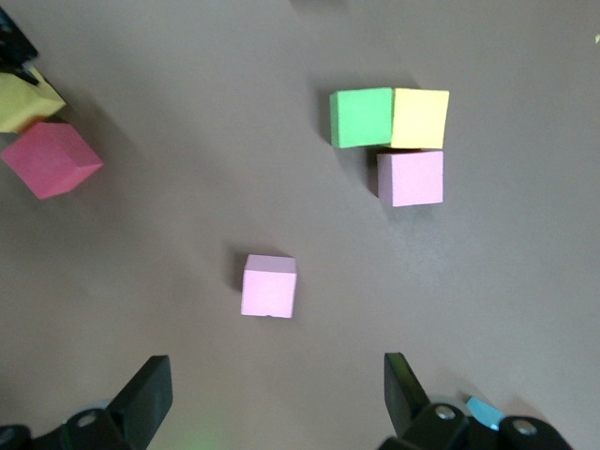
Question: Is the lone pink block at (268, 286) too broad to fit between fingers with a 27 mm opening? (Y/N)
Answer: Y.

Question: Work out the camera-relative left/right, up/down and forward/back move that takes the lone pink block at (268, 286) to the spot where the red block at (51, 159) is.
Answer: Left 230 mm, up 144 mm, back 51 mm.

